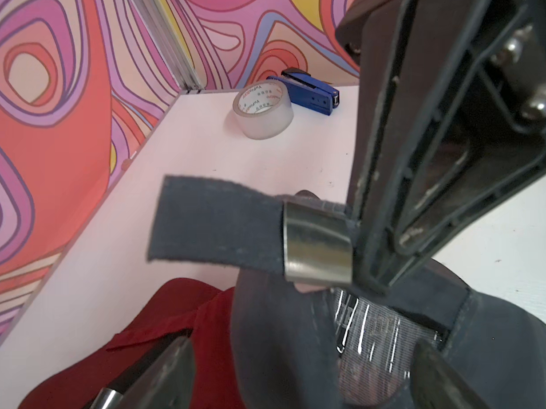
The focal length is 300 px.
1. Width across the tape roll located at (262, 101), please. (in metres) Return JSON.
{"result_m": 0.094}
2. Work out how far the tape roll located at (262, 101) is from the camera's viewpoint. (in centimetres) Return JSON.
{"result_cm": 53.2}
